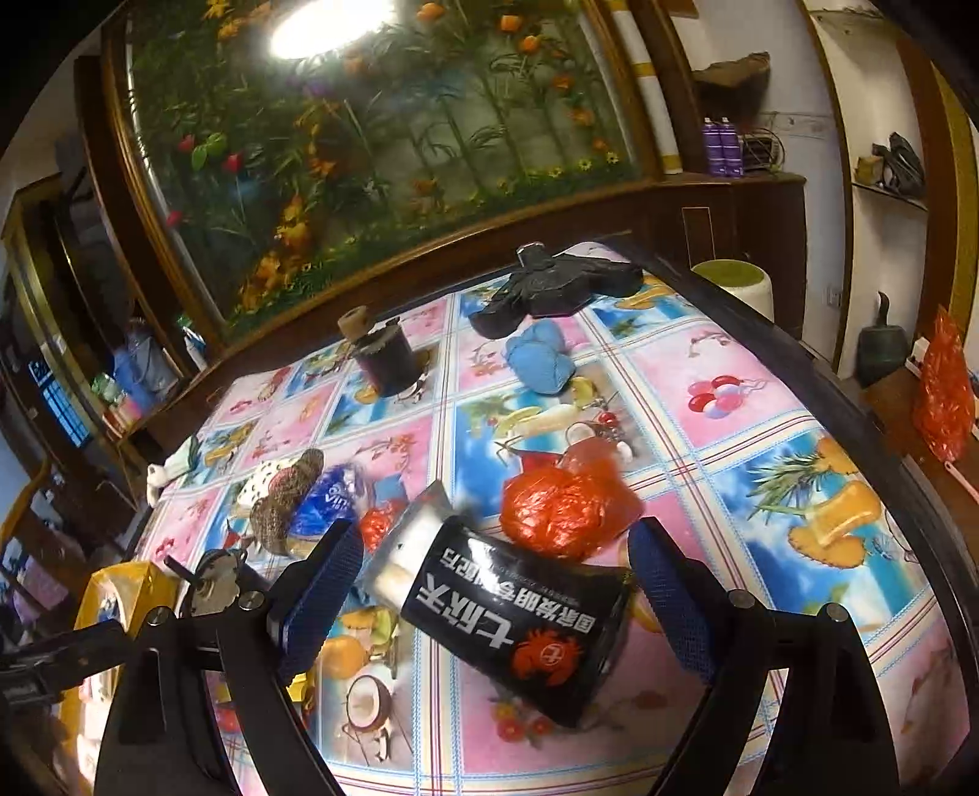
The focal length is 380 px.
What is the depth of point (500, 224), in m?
1.068
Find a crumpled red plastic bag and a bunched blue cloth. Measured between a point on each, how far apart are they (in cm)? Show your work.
Crumpled red plastic bag: at (563, 509), depth ≈ 16.9 cm
Bunched blue cloth: at (542, 365), depth ≈ 27.3 cm
Offset in the image plane ≈ 8.1 cm
Depth offset = 27.3 - 16.9 = 10.4 cm
Straight-line distance = √(offset in the image plane² + depth offset²) = √(8.1² + 10.4²) = 13.2 cm
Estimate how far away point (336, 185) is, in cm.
100.0
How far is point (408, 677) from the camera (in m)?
0.153
